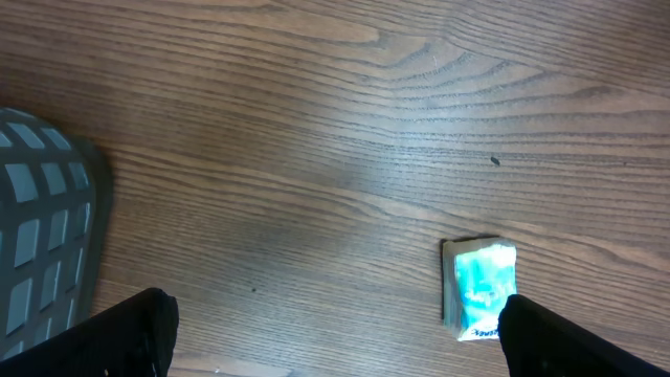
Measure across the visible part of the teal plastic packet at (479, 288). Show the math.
Real size: about 5.1 cm
Opposite edges: (444, 290), (515, 288)
Apparent size = sqrt((515 - 444)^2 + (290 - 288)^2) = 71 px
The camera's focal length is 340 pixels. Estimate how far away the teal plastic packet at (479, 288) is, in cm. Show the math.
Distance from the camera = focal length * real size / apparent size = 340 * 5.1 / 71 = 24.4 cm
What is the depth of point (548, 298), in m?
0.286
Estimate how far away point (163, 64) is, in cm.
24.9
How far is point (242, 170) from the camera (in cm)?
26.3
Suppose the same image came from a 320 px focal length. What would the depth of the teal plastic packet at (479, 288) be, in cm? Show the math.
Distance from the camera = focal length * real size / apparent size = 320 * 5.1 / 71 = 23.0 cm
